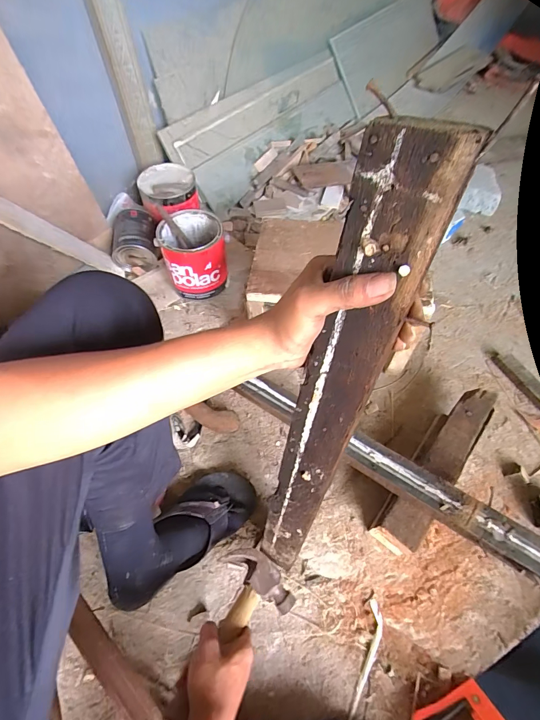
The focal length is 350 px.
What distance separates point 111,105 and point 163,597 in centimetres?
114.4

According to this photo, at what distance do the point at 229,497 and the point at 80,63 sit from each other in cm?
105.7

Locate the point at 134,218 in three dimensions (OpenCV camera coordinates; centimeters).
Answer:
(-35.0, -36.3, 89.6)

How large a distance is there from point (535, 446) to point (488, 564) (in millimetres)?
254

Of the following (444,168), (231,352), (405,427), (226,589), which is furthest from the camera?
(405,427)

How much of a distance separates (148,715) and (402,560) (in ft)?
1.331

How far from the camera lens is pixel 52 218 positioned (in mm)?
829

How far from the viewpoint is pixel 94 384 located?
0.872 feet

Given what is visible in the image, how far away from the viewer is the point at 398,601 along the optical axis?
1.777ft

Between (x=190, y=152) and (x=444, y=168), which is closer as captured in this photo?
(x=444, y=168)

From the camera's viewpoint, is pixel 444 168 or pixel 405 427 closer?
pixel 444 168

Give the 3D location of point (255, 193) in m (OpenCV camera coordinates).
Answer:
(-0.046, -0.542, 1.133)

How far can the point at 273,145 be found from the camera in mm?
1185

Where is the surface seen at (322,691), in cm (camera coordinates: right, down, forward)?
(7.8, 48.7, 51.0)

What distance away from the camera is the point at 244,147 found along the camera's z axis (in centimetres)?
113.7

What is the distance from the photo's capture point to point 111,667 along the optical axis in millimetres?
444

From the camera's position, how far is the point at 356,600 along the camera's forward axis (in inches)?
21.94

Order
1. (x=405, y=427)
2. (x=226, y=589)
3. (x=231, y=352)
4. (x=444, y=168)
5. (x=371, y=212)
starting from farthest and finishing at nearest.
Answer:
(x=405, y=427) → (x=226, y=589) → (x=231, y=352) → (x=371, y=212) → (x=444, y=168)

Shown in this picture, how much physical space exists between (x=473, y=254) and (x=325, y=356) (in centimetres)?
92.5

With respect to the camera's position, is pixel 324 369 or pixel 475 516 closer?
pixel 324 369

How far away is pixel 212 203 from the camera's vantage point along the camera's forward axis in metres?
1.090

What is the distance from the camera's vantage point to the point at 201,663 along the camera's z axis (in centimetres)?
39.4

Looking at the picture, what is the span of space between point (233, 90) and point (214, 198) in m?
0.396
